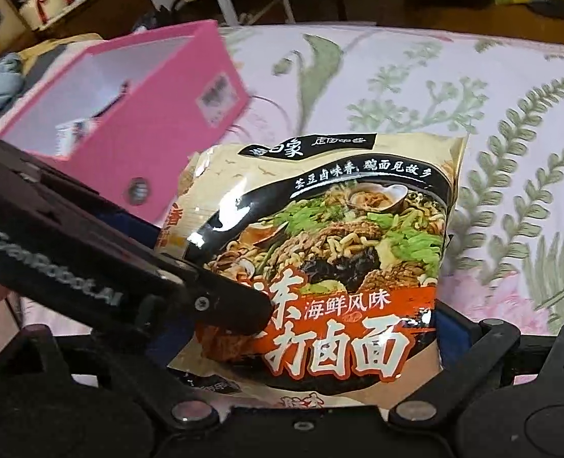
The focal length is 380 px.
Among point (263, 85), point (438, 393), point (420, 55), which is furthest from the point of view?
point (263, 85)

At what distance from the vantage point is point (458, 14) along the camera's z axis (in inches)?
47.65

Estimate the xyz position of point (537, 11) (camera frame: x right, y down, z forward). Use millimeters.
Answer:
(1015, -868, 1084)

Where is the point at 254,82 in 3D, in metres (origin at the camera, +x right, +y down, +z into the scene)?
(-0.034, -0.176, 0.434)

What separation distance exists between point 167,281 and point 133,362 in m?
0.030

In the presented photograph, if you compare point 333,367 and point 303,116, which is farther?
point 303,116

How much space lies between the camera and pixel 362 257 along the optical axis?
13.3 centimetres

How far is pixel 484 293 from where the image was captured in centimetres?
20.7

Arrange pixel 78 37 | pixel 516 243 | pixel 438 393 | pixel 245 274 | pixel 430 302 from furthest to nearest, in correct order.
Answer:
pixel 78 37, pixel 516 243, pixel 245 274, pixel 430 302, pixel 438 393

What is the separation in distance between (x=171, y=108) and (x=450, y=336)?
0.304 metres

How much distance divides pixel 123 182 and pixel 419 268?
26.4cm

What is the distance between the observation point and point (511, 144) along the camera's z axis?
0.260m

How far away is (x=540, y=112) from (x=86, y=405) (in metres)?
0.361

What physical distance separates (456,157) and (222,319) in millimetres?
117

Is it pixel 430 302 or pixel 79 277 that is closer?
pixel 79 277

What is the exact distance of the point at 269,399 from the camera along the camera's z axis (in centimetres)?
12.2

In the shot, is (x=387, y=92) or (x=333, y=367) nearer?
(x=333, y=367)

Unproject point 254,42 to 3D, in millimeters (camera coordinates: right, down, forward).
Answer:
(-44, -277, 517)

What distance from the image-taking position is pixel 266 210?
0.545ft

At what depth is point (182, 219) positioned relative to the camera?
185 mm

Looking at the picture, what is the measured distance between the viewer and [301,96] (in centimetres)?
38.5

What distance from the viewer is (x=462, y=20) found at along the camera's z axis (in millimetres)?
1179

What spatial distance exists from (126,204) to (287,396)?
0.823ft
